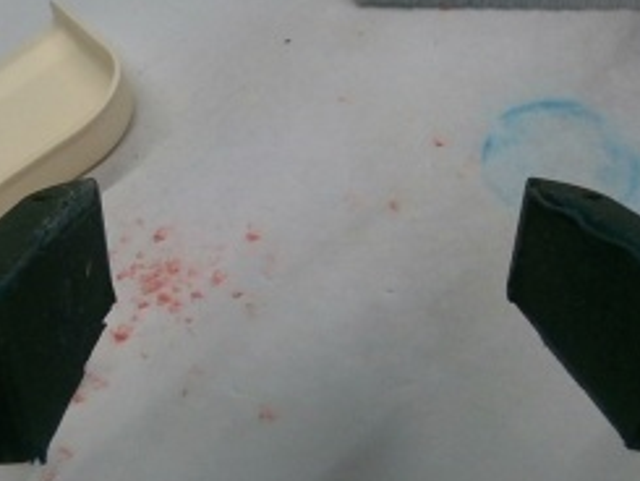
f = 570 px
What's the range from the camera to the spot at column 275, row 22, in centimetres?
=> The camera is 24.3 cm from the spot at column 275, row 22.
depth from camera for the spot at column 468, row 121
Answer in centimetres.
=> 19.4 cm.
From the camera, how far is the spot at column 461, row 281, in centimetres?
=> 16.2 cm, roughly.
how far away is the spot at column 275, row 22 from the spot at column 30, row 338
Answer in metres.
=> Approximately 0.199 m.
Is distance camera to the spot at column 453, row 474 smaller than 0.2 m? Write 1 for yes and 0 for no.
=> 1
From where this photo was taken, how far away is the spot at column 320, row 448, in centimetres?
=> It's about 14.1 cm away.
